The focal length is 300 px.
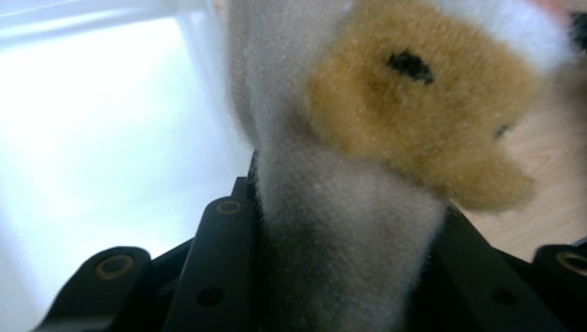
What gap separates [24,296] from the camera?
0.719ft

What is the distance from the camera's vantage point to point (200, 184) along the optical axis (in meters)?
0.251

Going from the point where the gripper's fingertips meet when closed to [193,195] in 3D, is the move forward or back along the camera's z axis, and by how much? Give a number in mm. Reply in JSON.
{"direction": "forward", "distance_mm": 137}

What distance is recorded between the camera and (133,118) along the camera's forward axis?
0.766ft

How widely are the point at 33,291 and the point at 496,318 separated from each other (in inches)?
11.48

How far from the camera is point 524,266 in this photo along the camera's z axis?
0.068 meters

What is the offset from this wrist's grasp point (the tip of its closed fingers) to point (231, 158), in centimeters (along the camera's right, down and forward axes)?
(-6.3, -1.3, 14.8)

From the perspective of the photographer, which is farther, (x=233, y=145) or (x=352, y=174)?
(x=233, y=145)

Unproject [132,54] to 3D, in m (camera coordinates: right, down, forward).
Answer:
(-0.124, -0.086, 0.230)

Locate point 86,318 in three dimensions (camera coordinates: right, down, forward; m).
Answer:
(-0.034, 0.025, 0.048)

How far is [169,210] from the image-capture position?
0.799 ft

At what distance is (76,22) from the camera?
0.219 m

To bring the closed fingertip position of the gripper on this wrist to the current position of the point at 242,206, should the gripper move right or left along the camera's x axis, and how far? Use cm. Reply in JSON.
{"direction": "left", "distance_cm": 2.4}

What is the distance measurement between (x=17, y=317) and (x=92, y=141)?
13.8 cm

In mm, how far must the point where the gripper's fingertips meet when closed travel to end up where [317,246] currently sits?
50

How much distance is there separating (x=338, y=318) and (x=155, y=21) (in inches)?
9.97

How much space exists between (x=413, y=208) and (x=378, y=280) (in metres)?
0.017

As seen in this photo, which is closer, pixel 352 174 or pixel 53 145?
pixel 352 174

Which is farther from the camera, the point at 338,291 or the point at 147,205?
the point at 147,205

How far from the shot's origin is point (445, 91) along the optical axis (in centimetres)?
5.4

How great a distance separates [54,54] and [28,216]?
121 mm

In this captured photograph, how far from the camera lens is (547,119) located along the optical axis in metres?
0.361

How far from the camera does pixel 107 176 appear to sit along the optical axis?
0.758 feet

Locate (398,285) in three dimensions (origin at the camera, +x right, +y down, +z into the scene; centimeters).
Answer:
(2.3, 2.6, 6.4)

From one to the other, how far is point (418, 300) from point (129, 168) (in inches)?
9.10
